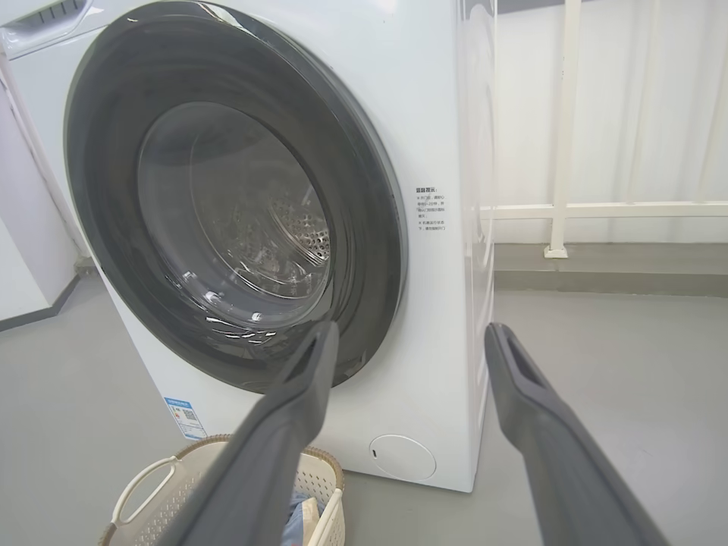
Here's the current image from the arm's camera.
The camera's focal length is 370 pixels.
- farther item, the spot at column 8, row 123 vs the spot at column 258, row 262: spot at column 8, row 123
- camera-nearest of the spot at column 401, row 265 and the spot at column 90, row 503: spot at column 401, row 265
- depth of the spot at column 240, row 296 (mm): 566
- depth to the spot at column 389, row 64 (mm): 327
- depth at the spot at column 95, row 393 (mm): 984
- 3D dist the spot at column 258, row 262 to the spot at column 95, row 393 (mm): 763
